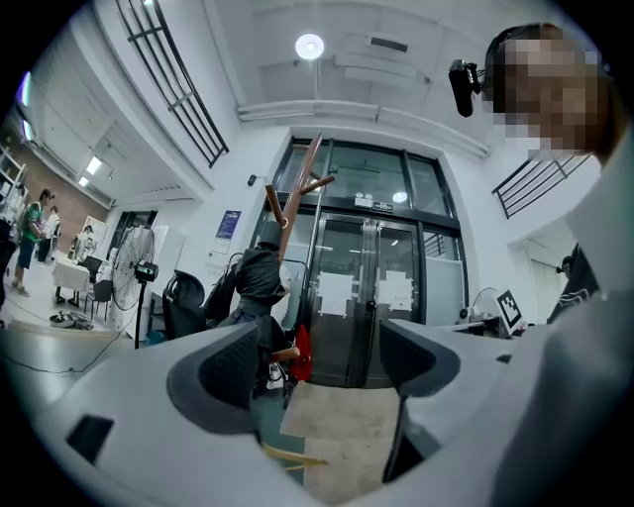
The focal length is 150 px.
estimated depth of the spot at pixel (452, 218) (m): 2.1
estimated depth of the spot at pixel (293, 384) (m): 1.3
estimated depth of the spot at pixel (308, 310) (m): 1.8
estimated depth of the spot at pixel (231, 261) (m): 1.7
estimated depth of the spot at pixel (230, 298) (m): 1.3
